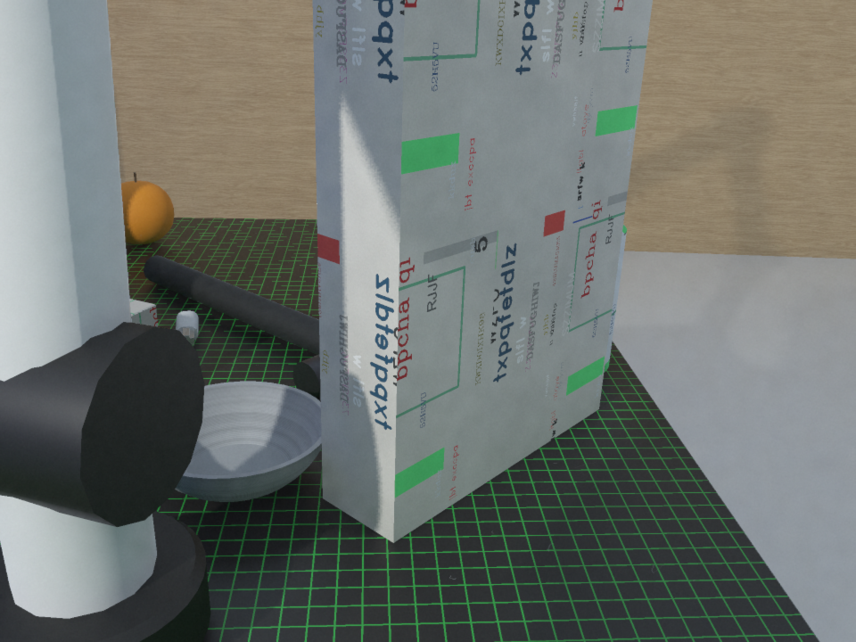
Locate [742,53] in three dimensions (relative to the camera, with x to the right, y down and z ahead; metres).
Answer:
(1.140, -0.972, 2.893)

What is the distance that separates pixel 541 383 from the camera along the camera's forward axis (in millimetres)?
469

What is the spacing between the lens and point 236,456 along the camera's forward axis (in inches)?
18.25

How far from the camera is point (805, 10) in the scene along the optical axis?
283.5cm

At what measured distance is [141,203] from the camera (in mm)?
806

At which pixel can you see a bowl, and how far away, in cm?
(251, 440), 47.8 cm

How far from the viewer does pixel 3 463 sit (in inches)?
10.38

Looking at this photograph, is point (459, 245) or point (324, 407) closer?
point (459, 245)

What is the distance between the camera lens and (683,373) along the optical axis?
215.9cm

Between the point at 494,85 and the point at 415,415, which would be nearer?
the point at 494,85

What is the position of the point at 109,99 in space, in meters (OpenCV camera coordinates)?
(-0.104, -0.073, 0.261)

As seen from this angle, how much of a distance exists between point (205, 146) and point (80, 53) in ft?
9.689

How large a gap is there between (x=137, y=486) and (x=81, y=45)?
0.491 feet

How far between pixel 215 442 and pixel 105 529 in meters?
0.178

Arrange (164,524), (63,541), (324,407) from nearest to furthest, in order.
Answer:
(63,541) → (164,524) → (324,407)

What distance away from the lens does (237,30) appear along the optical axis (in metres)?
2.882

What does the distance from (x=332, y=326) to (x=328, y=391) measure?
3.7 cm

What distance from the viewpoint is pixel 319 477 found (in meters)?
0.454
